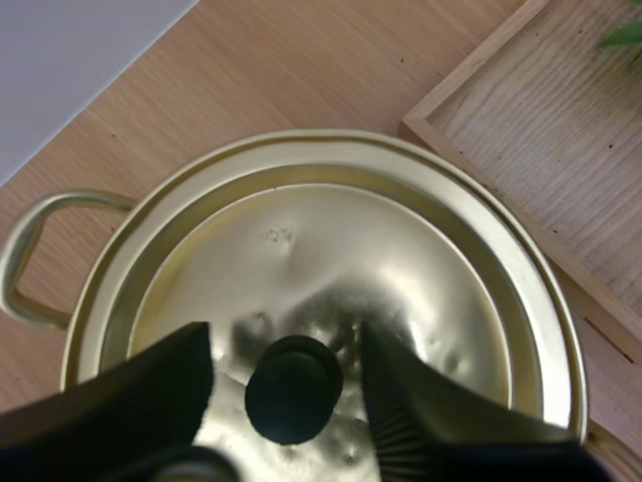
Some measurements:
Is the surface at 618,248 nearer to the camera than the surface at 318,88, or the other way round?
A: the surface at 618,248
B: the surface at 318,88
A: the surface at 618,248
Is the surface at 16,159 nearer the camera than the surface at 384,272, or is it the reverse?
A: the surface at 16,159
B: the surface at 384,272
B: the surface at 384,272
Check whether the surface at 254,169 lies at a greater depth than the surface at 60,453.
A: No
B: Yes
B: Yes
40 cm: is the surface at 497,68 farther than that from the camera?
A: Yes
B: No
B: No
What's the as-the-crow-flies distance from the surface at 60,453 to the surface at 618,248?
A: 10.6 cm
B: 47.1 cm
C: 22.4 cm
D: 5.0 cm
C: 22.4 cm
